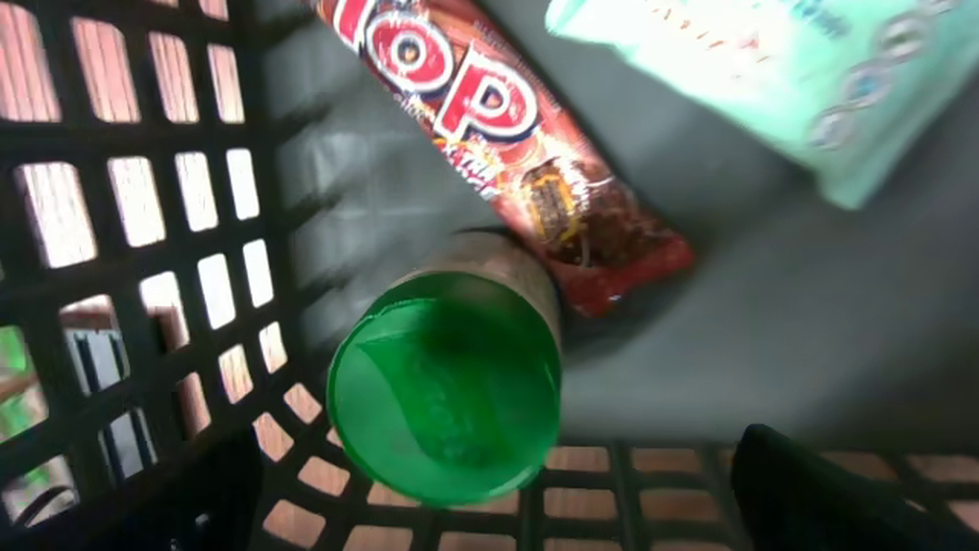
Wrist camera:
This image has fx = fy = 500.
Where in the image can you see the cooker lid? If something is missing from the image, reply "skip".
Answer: skip
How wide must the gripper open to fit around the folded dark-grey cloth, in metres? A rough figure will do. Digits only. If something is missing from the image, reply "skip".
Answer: skip
